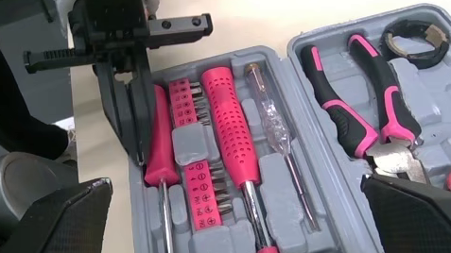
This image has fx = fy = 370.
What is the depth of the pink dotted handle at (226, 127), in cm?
25.1
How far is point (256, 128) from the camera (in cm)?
25.2
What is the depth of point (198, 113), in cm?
26.6
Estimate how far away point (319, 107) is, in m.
0.248
